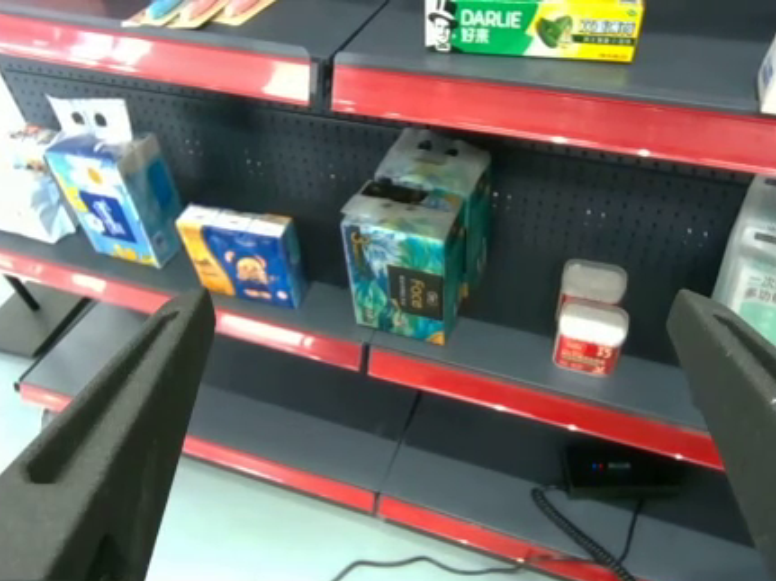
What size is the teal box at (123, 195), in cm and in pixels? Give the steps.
True span: about 19.8 cm
Opposite edges: (94, 138), (159, 266)
Apparent span = sqrt((159 - 94)^2 + (266 - 138)^2) = 144 px
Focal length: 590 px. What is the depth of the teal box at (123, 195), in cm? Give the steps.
Depth = focal length * true span / apparent span = 590 * 19.8 / 144 = 81.1 cm
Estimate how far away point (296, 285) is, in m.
0.84
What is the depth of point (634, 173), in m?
0.79
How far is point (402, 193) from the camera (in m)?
0.73
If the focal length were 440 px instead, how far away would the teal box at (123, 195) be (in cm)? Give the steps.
Depth = focal length * true span / apparent span = 440 * 19.8 / 144 = 60.5 cm
